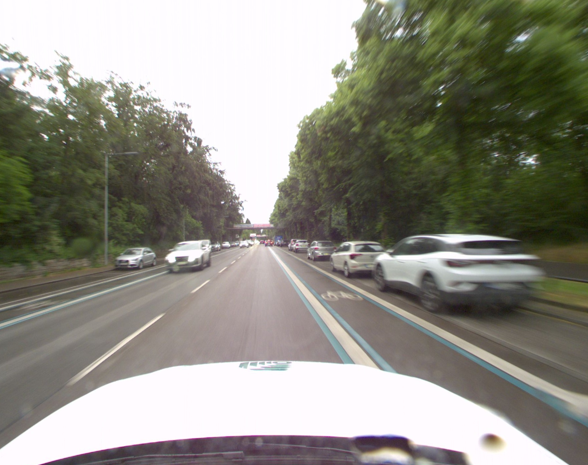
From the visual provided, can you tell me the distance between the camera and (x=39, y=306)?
26.2ft

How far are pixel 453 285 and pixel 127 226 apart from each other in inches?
1078

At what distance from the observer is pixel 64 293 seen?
1057 cm

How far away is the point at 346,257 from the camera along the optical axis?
13.2 m

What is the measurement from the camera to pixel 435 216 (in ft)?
83.5

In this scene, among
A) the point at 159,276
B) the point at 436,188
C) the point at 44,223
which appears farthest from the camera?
the point at 436,188

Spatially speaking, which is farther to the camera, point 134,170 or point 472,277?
point 134,170

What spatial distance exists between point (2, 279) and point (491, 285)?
18.2 m

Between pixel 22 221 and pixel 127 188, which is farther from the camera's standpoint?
pixel 127 188

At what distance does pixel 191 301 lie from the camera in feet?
25.7

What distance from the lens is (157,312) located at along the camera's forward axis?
6611mm

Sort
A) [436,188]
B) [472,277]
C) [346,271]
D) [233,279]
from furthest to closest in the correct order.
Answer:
[436,188], [346,271], [233,279], [472,277]

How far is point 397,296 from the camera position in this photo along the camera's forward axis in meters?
8.59

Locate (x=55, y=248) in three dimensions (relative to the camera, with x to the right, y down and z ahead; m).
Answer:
(-13.81, 0.87, 17.27)

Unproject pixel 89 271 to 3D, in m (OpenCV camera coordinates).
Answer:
(-12.54, 2.35, 18.46)

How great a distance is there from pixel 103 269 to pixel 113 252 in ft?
17.7

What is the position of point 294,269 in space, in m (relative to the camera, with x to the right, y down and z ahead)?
(-0.06, 1.85, 16.56)

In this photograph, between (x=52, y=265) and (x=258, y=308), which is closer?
(x=258, y=308)

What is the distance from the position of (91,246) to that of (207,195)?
19555 millimetres

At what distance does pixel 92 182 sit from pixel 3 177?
7.61 m

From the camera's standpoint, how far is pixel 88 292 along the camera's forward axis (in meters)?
10.3

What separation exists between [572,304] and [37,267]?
2047cm

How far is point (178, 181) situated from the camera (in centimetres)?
3843
